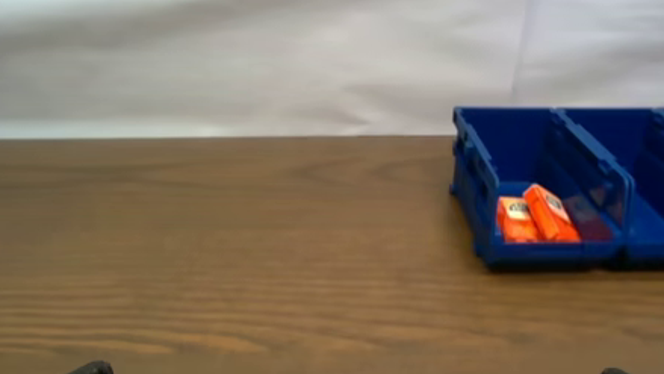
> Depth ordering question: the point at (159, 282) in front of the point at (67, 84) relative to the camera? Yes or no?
Yes
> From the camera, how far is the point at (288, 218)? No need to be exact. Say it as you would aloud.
Forty-five centimetres
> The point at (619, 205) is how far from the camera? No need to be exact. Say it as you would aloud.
Thirty-five centimetres
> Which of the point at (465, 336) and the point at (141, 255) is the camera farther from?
The point at (141, 255)
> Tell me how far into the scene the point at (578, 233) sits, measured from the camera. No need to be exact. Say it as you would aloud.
Thirty-nine centimetres
